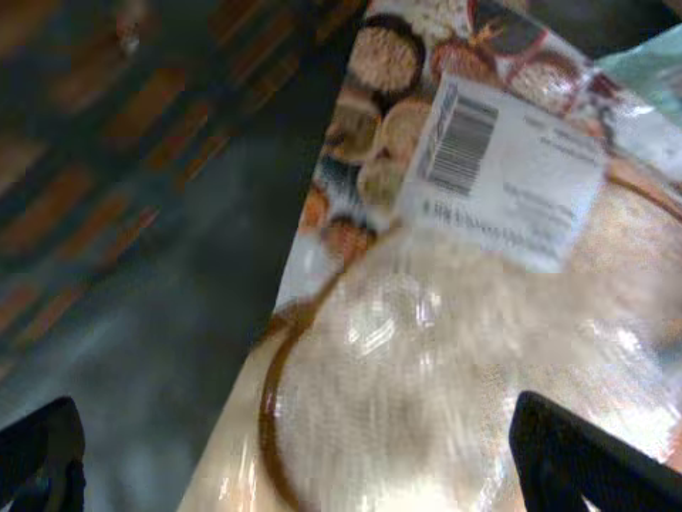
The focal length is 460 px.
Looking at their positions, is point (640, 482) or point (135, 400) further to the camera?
point (135, 400)

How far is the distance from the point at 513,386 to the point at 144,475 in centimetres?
14.2

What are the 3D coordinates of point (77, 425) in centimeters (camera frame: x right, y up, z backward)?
(-5.4, -3.5, -8.9)

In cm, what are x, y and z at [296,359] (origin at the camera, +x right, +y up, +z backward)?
(-1.4, -3.1, -13.8)

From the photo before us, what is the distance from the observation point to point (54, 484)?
80mm

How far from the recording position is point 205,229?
0.18 meters

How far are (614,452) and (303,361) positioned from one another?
0.278ft

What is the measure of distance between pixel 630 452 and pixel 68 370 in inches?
7.18

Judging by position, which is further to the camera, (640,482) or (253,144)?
(253,144)

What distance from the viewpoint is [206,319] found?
181mm

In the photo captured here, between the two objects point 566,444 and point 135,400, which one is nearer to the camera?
point 566,444

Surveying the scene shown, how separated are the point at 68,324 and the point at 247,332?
0.229 ft

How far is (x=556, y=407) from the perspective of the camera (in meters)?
0.09

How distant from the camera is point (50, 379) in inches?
6.77

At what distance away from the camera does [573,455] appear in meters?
0.08

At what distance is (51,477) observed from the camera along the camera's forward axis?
79 mm

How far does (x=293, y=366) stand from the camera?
13.8 centimetres

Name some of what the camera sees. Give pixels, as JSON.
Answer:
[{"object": "white barcode label", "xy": [505, 169]}]
